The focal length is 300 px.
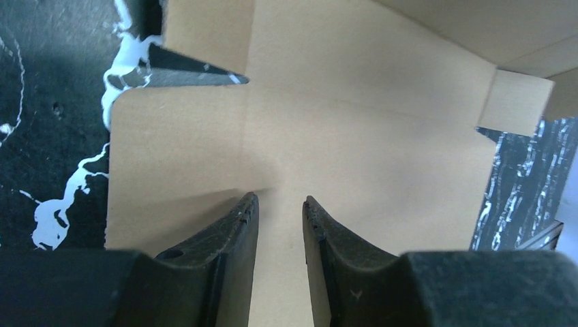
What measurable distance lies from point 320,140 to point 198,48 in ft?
0.283

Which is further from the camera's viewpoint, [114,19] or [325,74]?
[325,74]

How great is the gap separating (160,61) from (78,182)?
0.058 metres

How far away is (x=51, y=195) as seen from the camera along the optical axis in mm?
110

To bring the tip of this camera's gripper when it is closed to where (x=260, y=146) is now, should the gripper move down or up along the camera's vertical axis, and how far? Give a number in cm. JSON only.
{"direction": "up", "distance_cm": 2.8}

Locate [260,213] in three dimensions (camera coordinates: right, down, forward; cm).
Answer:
(-1.3, 2.7, 16.7)

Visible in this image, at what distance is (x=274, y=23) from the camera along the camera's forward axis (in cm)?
14.3

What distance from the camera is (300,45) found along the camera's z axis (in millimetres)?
154

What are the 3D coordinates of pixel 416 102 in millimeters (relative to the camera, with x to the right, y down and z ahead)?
(99, -48, 220)

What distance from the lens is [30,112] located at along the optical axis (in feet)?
0.332

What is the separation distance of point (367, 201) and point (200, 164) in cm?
13.1

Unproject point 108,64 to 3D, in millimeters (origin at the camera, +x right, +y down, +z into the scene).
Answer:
(-66, -39, 111)

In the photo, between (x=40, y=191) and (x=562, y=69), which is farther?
(x=562, y=69)

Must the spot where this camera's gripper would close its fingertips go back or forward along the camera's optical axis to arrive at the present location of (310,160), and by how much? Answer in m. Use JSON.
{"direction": "forward", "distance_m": 0.029}

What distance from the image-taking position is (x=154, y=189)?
131 mm

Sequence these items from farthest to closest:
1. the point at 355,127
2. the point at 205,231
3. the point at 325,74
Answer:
1. the point at 355,127
2. the point at 325,74
3. the point at 205,231

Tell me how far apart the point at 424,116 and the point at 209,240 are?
204 mm

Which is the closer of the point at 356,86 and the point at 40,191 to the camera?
the point at 40,191

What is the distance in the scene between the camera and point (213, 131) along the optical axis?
0.140m

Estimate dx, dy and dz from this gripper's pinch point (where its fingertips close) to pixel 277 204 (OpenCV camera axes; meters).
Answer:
(-0.001, 0.004, 0.022)

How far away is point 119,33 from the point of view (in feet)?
0.362

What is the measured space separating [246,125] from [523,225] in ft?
1.708

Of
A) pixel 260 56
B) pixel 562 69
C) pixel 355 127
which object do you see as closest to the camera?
pixel 260 56

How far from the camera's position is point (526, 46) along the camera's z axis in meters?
0.217

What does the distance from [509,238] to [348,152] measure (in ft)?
1.318

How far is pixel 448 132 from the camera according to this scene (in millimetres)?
255

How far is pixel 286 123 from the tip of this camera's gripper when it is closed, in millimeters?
43
